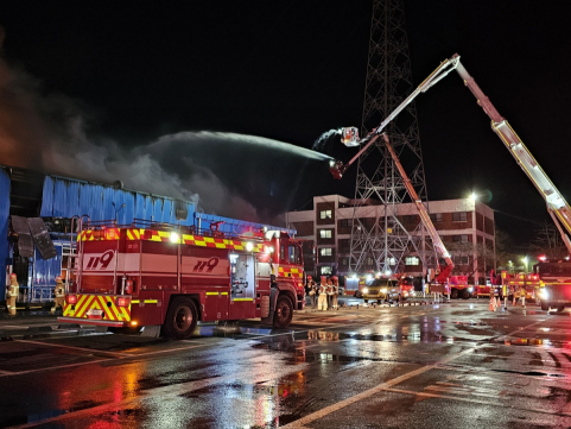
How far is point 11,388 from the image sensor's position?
6.72 meters

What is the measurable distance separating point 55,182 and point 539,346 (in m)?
19.1

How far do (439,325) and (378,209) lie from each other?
4228 cm

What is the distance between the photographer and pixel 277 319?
15.5 m

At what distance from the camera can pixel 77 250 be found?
12.3 metres

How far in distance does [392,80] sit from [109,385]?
44.1 meters

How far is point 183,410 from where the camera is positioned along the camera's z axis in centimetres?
583

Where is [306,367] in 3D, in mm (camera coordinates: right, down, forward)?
(352, 2565, 8811)

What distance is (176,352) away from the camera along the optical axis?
33.7 feet

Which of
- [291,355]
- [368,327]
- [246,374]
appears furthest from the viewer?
[368,327]

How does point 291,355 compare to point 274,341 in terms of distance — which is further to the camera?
point 274,341

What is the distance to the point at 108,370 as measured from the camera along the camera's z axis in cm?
821

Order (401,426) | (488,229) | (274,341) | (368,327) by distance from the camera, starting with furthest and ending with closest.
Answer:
(488,229), (368,327), (274,341), (401,426)

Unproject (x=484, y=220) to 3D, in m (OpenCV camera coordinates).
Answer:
(26.38, 0.79, 71.51)

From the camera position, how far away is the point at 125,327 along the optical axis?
39.1 ft

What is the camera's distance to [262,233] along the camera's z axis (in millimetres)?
15608

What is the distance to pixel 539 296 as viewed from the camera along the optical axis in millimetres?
25306

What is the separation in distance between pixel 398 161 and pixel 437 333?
98.3 ft

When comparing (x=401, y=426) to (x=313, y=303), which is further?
(x=313, y=303)

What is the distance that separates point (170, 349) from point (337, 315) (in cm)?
1202

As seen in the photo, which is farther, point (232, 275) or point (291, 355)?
point (232, 275)

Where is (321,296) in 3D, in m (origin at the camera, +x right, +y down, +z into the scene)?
(1.67, 3.88, 24.94)

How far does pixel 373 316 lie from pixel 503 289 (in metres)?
16.1
